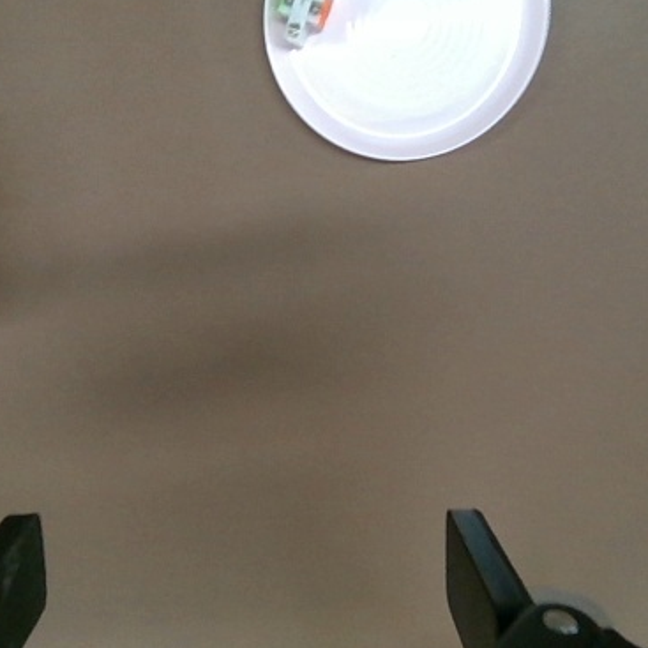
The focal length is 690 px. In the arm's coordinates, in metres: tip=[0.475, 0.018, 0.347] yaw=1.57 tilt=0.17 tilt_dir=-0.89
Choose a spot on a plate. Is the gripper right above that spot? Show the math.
Plate: at (424, 53)
Spot straight below the gripper: (334, 251)
Error right in the picture ~ 0.061 m
Error up in the picture ~ 0.138 m
Picture right, in the arm's axes = (cos(yaw), sin(yaw)) = (cos(1.57), sin(1.57)) = (0.001, 1.000)
Picture up, in the arm's axes = (-sin(yaw), cos(yaw)) = (-1.000, 0.001)
Move = error right * picture right + error up * picture up = 0.061 * (0.001, 1.000) + 0.138 * (-1.000, 0.001) = (-0.138, 0.061) m
Goal = tip + move = (0.475, 0.018) + (-0.138, 0.061) = (0.337, 0.079) m
Distance to move = sqrt((-0.138)**2 + 0.061**2) = 0.151 m
Lined up (within 0.02 m)? 0.151 >= 0.02, so no
